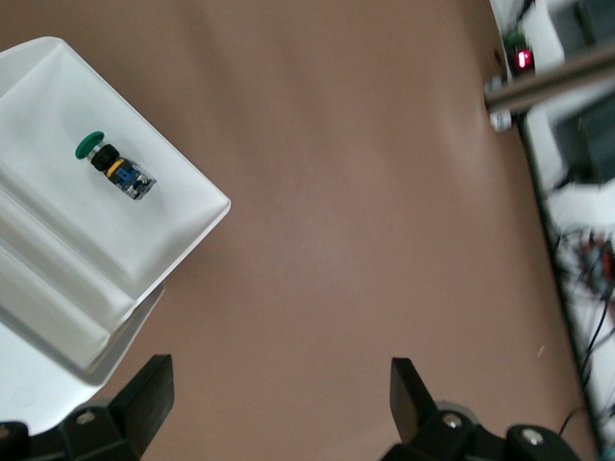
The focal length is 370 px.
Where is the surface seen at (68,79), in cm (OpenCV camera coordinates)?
(-26.7, -16.9, 40.7)

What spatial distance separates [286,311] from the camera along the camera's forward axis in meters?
0.562

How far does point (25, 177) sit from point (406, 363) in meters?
0.455

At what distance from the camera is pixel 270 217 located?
0.541 m

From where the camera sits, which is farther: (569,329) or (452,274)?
(569,329)

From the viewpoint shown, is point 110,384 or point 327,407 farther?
point 327,407

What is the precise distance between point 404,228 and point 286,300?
0.698 feet

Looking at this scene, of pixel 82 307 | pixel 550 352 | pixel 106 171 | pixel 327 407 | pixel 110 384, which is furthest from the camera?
pixel 550 352

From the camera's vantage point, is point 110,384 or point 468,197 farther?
point 468,197

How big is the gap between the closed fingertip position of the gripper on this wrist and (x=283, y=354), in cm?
42.7

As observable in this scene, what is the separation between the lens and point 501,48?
575mm

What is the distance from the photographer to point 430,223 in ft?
1.930

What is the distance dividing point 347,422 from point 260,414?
0.468 ft

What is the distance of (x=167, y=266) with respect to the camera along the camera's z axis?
40.5 cm

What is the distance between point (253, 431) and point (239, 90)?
0.511 metres

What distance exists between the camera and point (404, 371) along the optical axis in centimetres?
13.3

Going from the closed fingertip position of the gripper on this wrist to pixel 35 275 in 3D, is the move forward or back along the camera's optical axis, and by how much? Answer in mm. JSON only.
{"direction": "forward", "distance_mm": 170}

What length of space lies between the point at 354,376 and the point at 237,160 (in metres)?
0.381

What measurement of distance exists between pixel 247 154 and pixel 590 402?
30.27 inches

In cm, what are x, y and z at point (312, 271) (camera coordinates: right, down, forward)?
(0.4, 5.9, 56.2)

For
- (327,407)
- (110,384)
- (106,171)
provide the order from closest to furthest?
(106,171)
(110,384)
(327,407)

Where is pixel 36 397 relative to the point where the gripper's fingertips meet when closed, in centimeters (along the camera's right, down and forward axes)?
(-19.6, 6.5, 11.4)

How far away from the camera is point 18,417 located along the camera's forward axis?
0.905 ft

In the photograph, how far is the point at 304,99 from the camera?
1.738ft

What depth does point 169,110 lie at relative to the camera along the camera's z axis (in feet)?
1.636

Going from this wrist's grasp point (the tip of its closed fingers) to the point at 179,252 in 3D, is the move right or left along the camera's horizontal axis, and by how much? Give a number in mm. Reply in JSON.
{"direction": "left", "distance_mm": 136}

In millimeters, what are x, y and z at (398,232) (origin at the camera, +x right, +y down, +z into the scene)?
(138, 1, 580)
